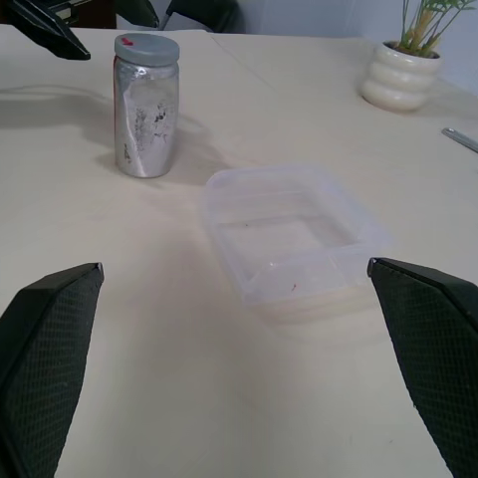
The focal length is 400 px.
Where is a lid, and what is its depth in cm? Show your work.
Location: (139, 49)
Edges: (115, 45), (178, 54)
Apparent size = √((178 − 115)² + (54 − 45)²) = 64 px
Actual size ≈ 4.8 cm
Distance = focal length × actual size ÷ apparent size = 400 × 4.8 ÷ 64 = 30.0 cm
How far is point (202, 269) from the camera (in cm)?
28.0
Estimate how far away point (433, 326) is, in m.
0.08
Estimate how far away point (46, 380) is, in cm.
6.8
